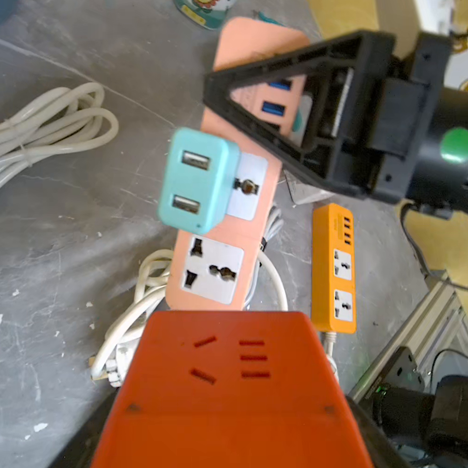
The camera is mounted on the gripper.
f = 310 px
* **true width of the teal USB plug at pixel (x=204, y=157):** 3.3 cm
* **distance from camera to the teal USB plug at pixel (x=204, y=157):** 14.1 cm
